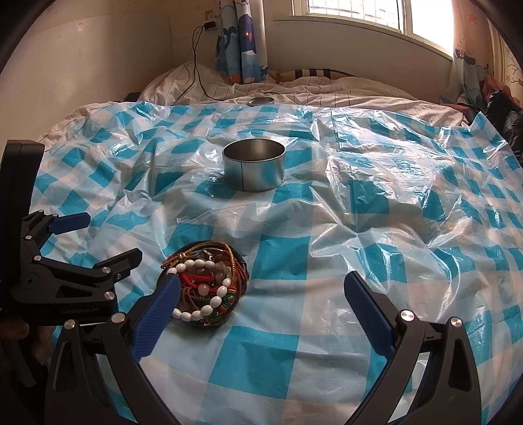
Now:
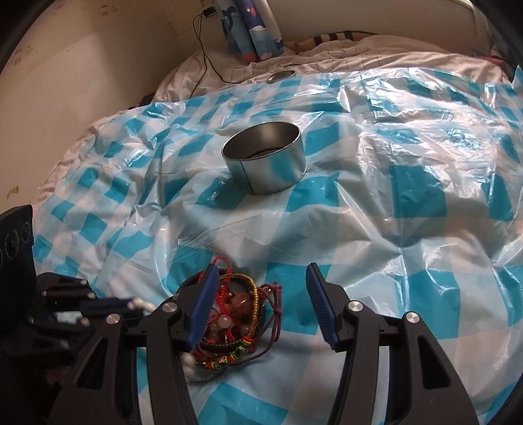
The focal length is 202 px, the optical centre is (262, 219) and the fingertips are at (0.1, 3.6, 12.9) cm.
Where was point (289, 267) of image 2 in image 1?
[278, 239]
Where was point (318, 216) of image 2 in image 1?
[299, 205]
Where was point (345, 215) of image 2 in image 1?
[318, 206]
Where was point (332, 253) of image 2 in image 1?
[309, 230]
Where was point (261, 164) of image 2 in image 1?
[254, 168]
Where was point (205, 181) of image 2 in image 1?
[201, 176]
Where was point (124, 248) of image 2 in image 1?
[119, 222]
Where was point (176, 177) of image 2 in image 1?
[170, 170]
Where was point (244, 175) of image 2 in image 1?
[241, 173]
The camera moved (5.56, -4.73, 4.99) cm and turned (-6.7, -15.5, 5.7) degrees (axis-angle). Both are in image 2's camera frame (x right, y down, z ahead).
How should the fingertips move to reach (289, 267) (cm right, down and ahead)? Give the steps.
Same point in image 1: (278, 239)
Lens distortion: small
With the camera's turn undone = (278, 239) rotated by (6.7, 15.5, -5.7) degrees = (336, 211)
Disparity in y = 211 - 267 = -56 px
Pixels from centre = 211 - 219 = -8 px
Depth = (focal length × move down - pixels from centre × move ahead) / disparity = (202 × (-4.73) - (-8) × 4.99) / (-56) = (-955.46 - (-39.92)) / (-56) = -915.54 / (-56) = 16.3 cm
Right of the camera ≈ 2.3 cm
Down from the camera ≈ 4.0 cm
Offset = (right, down, depth) - fingertips = (2.3, 4.0, 16.3) - (0.1, 3.6, 12.9) = (2.2, 0.4, 3.4) cm
Between the fingers? no
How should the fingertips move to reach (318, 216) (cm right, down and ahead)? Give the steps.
Same point in image 1: (299, 205)
Lens distortion: small
With the camera's turn undone = (299, 205) rotated by (6.7, 15.5, -5.7) degrees = (358, 171)
Disparity in y = 171 - 216 = -45 px
Pixels from centre = 171 - 219 = -48 px
Depth = (focal length × move down - pixels from centre × move ahead) / disparity = (202 × (-4.73) - (-48) × 4.99) / (-45) = (-955.46 - (-239.52)) / (-45) = -715.94 / (-45) = 15.9 cm
Right of the camera = (x - centre x) × depth / focal length = (318 - 262) × 15.9 / 202 = 4.4 cm
Down from the camera = (y - centre y) × depth / focal length = (216 - 219) × 15.9 / 202 = -0.2 cm
Offset = (right, down, depth) - fingertips = (4.4, -0.2, 15.9) - (0.1, 3.6, 12.9) = (4.3, -3.8, 3.0) cm
Between the fingers? no
